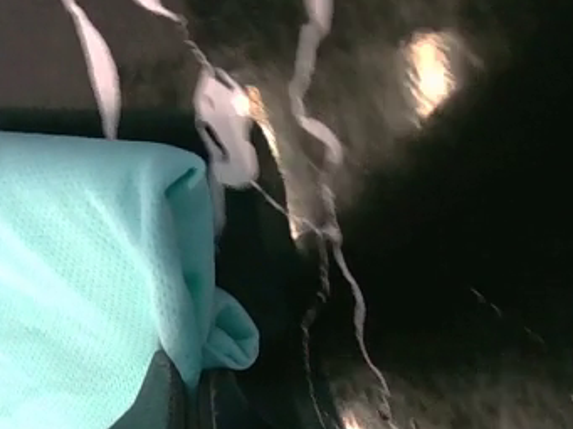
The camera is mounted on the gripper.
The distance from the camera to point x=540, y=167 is 0.089 meters.
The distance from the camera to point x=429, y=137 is 0.095 meters.
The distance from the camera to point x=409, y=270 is 0.108 meters.
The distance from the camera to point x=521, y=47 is 0.084 meters.
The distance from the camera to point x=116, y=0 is 0.113 meters.
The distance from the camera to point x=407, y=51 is 0.091 meters.
